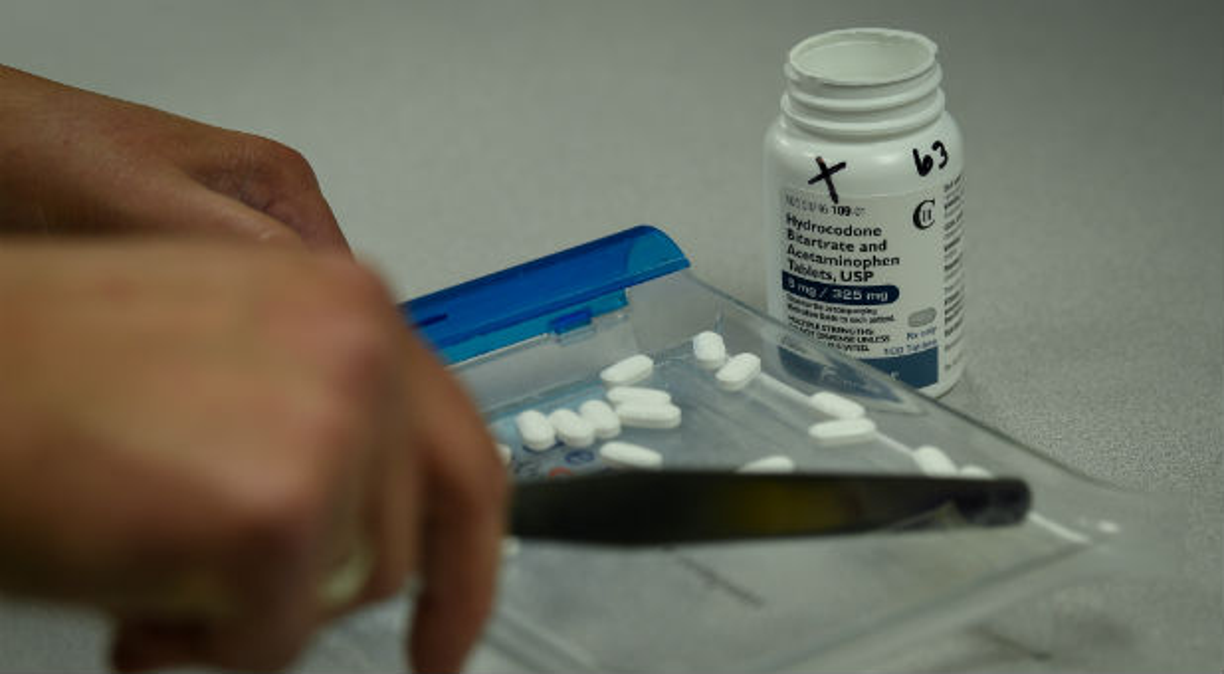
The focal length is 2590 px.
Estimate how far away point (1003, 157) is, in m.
0.737
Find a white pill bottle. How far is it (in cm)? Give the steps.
Location: (868, 207)
Edge pixels: (848, 32), (896, 377)
Size in pixels = sqrt((896 - 848)^2 + (377 - 32)^2) = 348 px
Physical size ≈ 8.0 cm
Depth = focal length * physical size / size in pixels = 2590 * 8.0 / 348 = 59.5 cm
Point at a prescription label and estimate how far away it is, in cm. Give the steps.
Location: (878, 276)
Edge pixels: (785, 187), (961, 363)
Size in pixels = sqrt((961 - 785)^2 + (363 - 187)^2) = 249 px
Physical size ≈ 5.8 cm
Depth = focal length * physical size / size in pixels = 2590 * 5.8 / 249 = 60.3 cm
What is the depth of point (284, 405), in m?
0.393
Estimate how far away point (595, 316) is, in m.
0.616
